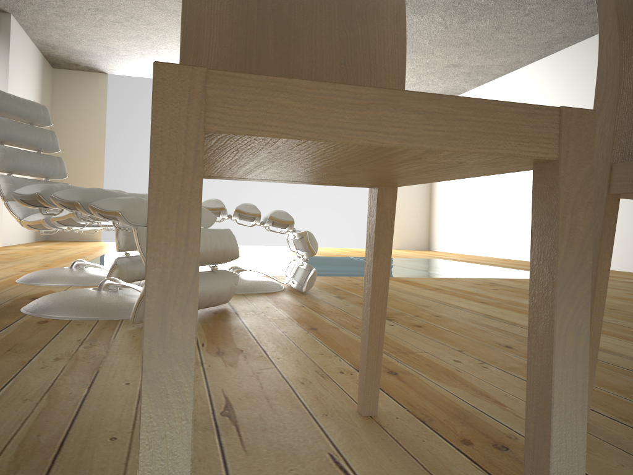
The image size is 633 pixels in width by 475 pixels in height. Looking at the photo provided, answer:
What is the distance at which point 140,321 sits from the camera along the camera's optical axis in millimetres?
1623

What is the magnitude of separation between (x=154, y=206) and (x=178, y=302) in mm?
75

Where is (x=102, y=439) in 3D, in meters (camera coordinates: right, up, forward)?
(-0.31, -0.32, 0.79)

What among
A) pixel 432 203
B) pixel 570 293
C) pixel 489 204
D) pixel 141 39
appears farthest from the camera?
pixel 432 203

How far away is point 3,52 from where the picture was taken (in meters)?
5.74

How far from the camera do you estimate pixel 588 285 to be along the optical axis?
1.70 ft

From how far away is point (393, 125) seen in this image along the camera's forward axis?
1.53 feet

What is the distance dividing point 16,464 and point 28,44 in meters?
6.95

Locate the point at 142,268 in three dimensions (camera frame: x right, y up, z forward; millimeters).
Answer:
(-856, -231, 2694)

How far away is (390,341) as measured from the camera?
1560 millimetres

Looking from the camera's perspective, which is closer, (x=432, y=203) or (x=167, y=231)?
(x=167, y=231)

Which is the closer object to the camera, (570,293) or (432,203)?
(570,293)

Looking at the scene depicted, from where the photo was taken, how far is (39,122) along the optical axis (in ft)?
10.1

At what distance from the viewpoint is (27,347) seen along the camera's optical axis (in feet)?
4.37

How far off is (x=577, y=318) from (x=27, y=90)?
7.22 meters

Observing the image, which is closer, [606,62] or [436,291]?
[606,62]

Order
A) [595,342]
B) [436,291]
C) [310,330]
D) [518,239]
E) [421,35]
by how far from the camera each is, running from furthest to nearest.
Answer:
[518,239] → [421,35] → [436,291] → [310,330] → [595,342]

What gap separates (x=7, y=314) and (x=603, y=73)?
1.80m

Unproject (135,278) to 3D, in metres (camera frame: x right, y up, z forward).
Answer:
(-0.88, -0.28, 2.65)

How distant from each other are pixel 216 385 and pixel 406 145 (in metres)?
0.77

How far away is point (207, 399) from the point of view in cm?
99

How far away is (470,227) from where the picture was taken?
8.05m

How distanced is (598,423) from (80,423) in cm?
85
